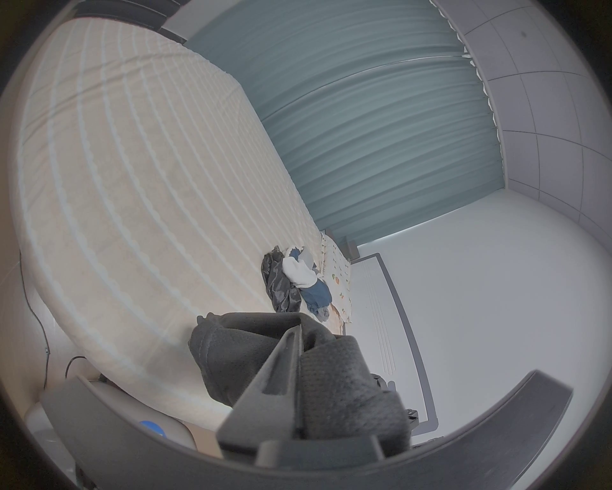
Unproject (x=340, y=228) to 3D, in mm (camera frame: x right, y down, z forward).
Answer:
(403, -185, 1869)

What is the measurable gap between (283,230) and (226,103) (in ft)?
2.552

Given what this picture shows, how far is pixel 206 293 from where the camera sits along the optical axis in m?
0.321

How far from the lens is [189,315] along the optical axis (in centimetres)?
26.7

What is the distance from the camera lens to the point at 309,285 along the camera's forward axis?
25.34 inches

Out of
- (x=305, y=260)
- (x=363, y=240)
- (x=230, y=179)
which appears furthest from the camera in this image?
(x=363, y=240)

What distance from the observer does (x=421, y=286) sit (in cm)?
104.8

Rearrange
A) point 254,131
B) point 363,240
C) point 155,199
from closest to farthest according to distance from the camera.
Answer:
point 155,199 → point 254,131 → point 363,240

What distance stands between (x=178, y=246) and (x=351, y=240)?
1.831 meters

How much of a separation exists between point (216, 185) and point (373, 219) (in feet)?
5.488

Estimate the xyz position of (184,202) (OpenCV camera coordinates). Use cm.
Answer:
(-29.2, -10.2, 33.6)

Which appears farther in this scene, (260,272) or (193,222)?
(260,272)

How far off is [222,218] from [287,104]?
4.911 ft

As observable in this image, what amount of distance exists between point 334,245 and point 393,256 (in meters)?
0.601

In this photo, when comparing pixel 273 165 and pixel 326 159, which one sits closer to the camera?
pixel 273 165

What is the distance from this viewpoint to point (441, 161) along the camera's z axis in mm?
1319

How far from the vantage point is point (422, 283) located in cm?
106.5

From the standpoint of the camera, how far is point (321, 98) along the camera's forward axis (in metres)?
1.218

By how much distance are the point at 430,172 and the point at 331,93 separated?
4.157 feet

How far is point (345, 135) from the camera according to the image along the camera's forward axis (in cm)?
137.1

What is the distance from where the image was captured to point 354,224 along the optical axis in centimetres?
181.9

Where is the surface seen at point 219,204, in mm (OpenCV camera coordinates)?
(-257, -120, 452)

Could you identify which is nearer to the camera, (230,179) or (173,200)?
(173,200)
